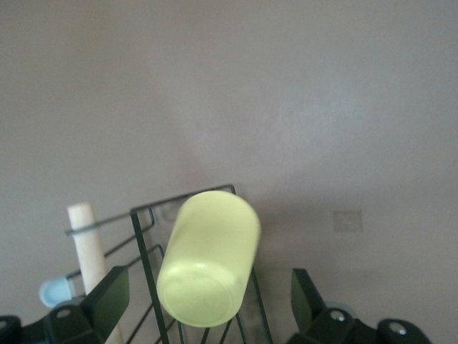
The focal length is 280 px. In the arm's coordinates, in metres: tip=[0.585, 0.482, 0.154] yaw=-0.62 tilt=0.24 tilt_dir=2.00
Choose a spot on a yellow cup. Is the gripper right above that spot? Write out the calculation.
Yellow cup: at (207, 264)
Where the gripper would land: (212, 274)
Offset right in the picture ≈ 0.001 m
Offset up in the picture ≈ 0.009 m
Picture right, in the arm's axes = (cos(yaw), sin(yaw)) = (cos(-0.62), sin(-0.62)) = (0.814, -0.581)
Picture up, in the arm's axes = (-sin(yaw), cos(yaw)) = (0.581, 0.814)
Move = offset right × picture right + offset up × picture up = 0.001 × (0.814, -0.581) + 0.009 × (0.581, 0.814) = (0.006, 0.007) m
Target = tip + move = (0.585, 0.482) + (0.006, 0.007) = (0.591, 0.489) m
Length of the move = √(0.006² + 0.007²) = 0.009 m
Lined up (within 0.02 m)? 0.009 < 0.02, so yes
